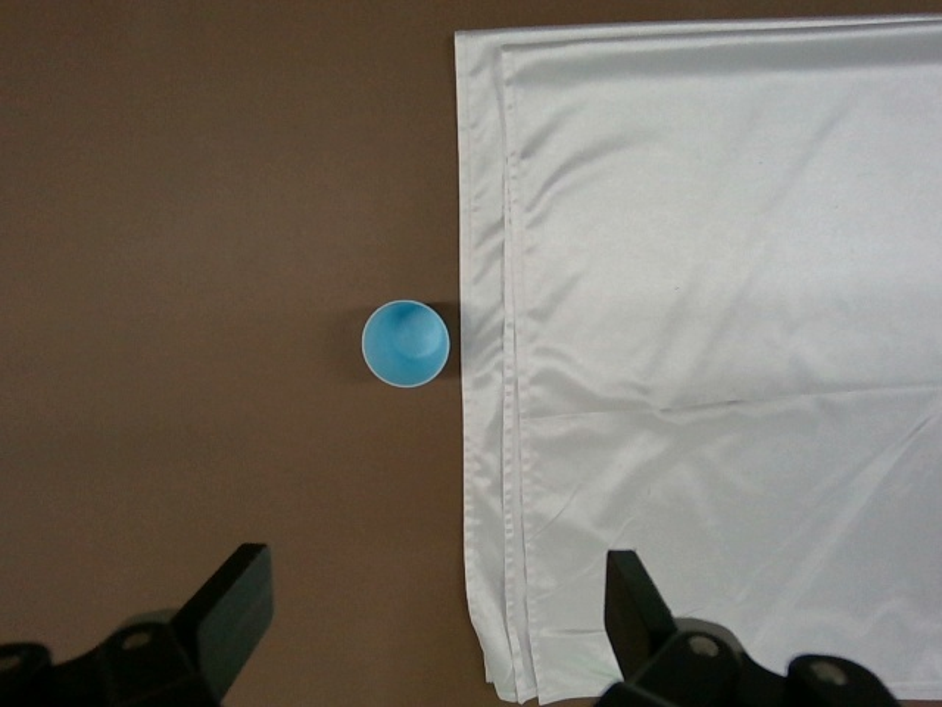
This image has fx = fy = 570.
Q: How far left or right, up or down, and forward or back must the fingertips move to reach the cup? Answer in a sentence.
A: The cup is 60 mm left, 42 mm up and 422 mm forward.
